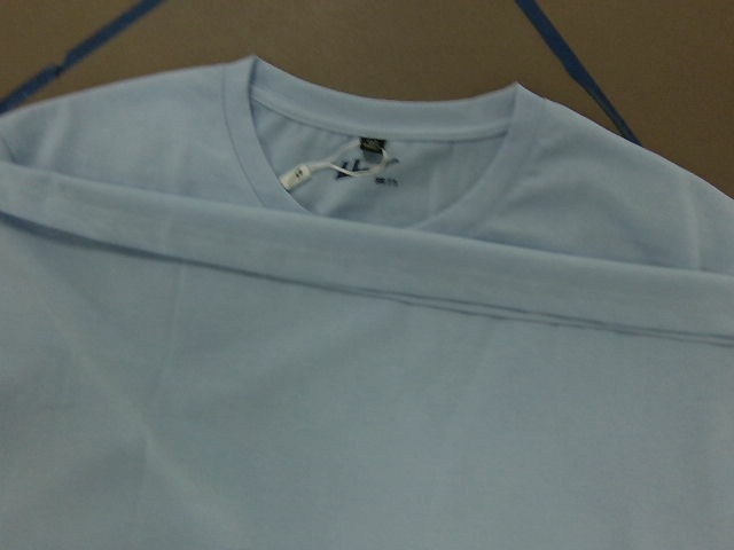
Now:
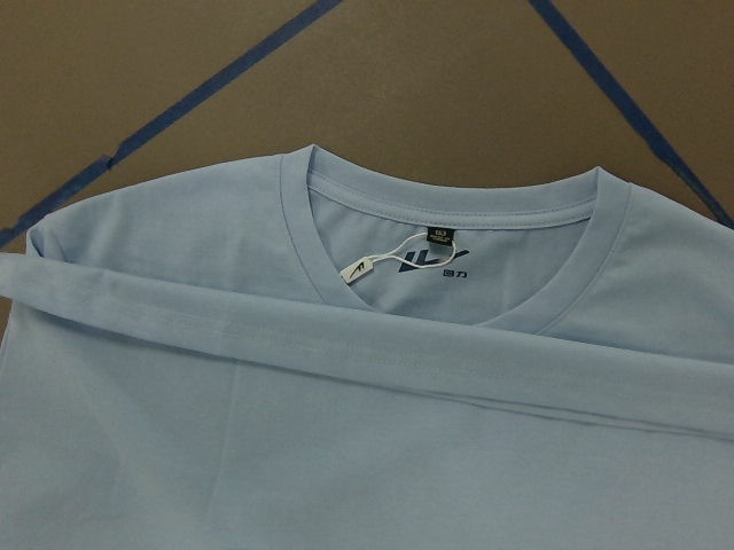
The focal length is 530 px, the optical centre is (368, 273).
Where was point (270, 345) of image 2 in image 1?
[213, 245]
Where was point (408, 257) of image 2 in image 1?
[343, 165]
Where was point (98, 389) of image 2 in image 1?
[48, 286]
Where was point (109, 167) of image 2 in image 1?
[57, 76]
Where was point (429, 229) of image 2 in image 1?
[363, 140]
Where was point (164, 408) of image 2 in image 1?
[112, 304]
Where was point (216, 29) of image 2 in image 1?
out of view
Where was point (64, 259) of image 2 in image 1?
[14, 162]
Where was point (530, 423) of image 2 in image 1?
[449, 315]
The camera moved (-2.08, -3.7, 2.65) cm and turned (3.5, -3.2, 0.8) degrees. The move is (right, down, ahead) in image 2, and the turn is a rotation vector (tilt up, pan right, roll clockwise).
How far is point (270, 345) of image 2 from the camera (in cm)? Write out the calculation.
Same point in image 1: (213, 245)
Lens distortion: small
With the camera's turn undone = (213, 245) rotated by (-3.5, 3.2, -0.8) degrees = (245, 280)
Shift in y = 280 - 345 = -65 px
Pixels from centre = 280 - 273 = 7 px
Depth = (focal length · move down - pixels from centre · move ahead) / shift = (530 · (-3.7) - 7 · 2.65) / (-65) = (-1961 - 18.55) / (-65) = -1979.55 / (-65) = 30.5 cm
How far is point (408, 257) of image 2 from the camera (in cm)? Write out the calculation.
Same point in image 1: (343, 165)
Lens distortion: small
With the camera's turn undone = (343, 165) rotated by (-3.5, 3.2, -0.8) degrees = (371, 199)
Shift in y = 199 - 257 = -58 px
Pixels from centre = 199 - 273 = -74 px
Depth = (focal length · move down - pixels from centre · move ahead) / shift = (530 · (-3.7) - (-74) · 2.65) / (-58) = (-1961 - (-196.1)) / (-58) = -1764.9 / (-58) = 30.4 cm
